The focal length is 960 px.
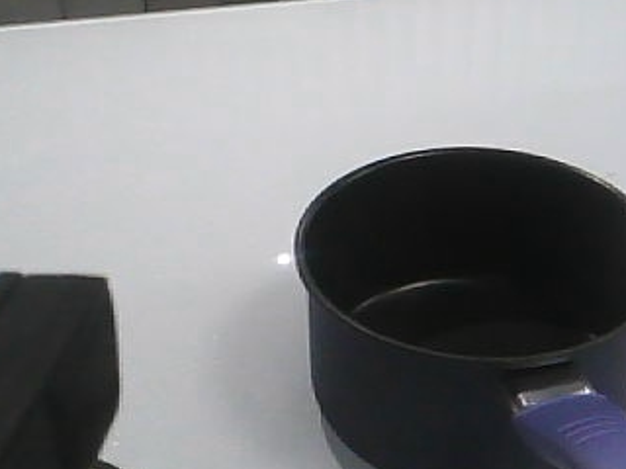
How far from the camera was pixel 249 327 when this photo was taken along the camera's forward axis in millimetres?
532

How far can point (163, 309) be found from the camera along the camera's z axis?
1.804 feet

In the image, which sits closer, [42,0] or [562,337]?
[562,337]

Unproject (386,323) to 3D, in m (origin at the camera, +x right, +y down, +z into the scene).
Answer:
(0.039, 0.047, 0.521)

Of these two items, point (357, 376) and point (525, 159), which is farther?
point (525, 159)

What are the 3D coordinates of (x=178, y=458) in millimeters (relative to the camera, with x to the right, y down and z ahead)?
(-60, 101, 463)

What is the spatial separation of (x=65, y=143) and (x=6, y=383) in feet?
2.118

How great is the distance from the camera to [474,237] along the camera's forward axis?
1.739ft

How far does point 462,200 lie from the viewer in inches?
20.37

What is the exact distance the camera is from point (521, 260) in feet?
1.717

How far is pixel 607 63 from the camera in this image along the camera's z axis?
80.4cm

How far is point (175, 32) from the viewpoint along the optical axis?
2.906ft

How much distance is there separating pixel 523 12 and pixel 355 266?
49.0cm

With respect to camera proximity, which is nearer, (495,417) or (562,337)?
(495,417)

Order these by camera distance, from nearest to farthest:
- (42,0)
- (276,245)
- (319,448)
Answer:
(319,448) < (276,245) < (42,0)

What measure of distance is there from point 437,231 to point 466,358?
0.546ft

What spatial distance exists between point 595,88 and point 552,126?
80 mm

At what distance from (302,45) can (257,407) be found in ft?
1.466

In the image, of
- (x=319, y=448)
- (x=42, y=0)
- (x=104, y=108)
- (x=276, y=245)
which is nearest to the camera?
(x=319, y=448)

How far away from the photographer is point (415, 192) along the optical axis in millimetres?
515

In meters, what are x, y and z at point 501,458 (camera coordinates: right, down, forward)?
(0.078, 0.092, 0.402)

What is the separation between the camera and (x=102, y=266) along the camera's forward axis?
0.588 meters

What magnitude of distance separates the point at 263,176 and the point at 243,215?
0.051m
